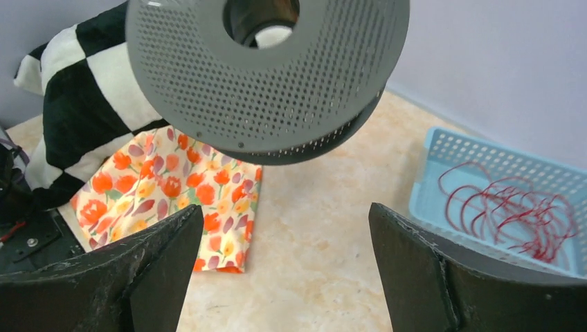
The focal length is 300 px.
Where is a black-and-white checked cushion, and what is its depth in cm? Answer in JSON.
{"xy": [74, 70], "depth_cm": 51.5}
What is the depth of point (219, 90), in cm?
20.1
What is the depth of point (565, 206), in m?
0.528
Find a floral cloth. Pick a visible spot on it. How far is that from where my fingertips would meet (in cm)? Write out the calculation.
Where the fingertips would meet: pixel (285, 209), depth: about 14.9 cm
Floral cloth: pixel (165, 173), depth: about 51.2 cm
Forward = object depth - fingertip depth = 51.2 - 14.9 = 36.3 cm
Right of the fingertips: about -21.6 cm
Down from the fingertips: about -1.2 cm
Total distance = sqrt(forward^2 + right^2 + down^2) = sqrt(36.3^2 + (-21.6)^2 + (-1.2)^2) = 42.3 cm
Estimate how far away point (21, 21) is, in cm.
61.5
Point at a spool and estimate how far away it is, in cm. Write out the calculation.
Pixel: (275, 102)
Edges: (138, 82), (385, 82)
Apparent span = 385 - 138 = 247 px
Real span: about 16.8 cm
Distance from the camera = focal length * real span / apparent span = 300 * 16.8 / 247 = 20.4 cm
